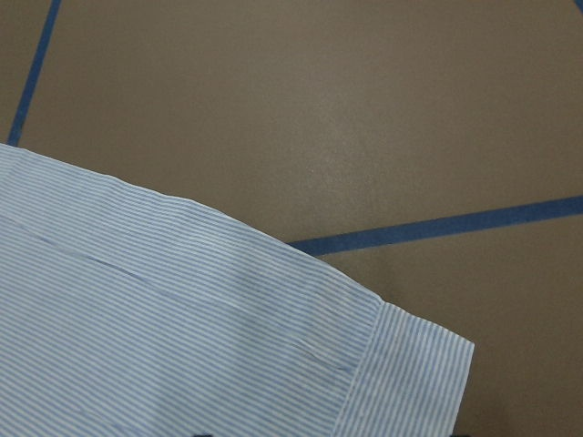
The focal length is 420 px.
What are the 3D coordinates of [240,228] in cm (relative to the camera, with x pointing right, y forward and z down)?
(-2.9, 23.3, 0.7)

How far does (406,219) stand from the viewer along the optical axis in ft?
0.73

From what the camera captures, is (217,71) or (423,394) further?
(217,71)

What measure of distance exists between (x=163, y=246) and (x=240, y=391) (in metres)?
0.09

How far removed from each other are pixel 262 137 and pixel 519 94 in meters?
0.15

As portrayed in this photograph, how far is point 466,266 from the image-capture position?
20.5 cm

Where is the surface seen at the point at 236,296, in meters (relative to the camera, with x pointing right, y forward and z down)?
(-0.029, 0.214, 0.040)

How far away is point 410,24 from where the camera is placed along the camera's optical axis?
0.952 feet

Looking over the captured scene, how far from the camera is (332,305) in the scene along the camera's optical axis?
205 millimetres

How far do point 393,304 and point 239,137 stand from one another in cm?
14.0

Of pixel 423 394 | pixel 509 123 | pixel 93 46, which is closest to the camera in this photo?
pixel 423 394

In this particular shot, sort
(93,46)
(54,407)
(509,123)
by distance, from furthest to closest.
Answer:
(93,46)
(509,123)
(54,407)

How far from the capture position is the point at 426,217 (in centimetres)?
22.1

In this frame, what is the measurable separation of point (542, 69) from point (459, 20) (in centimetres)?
6.6

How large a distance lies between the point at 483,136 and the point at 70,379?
253mm

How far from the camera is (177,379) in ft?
0.66

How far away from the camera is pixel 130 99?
0.982 feet

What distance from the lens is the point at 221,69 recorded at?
29.9 centimetres

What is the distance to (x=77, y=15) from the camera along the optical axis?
35.9 cm

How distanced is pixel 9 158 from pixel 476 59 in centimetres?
31.8

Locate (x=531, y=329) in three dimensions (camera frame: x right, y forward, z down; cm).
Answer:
(10.6, 18.7, 5.0)

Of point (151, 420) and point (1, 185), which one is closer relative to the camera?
point (151, 420)
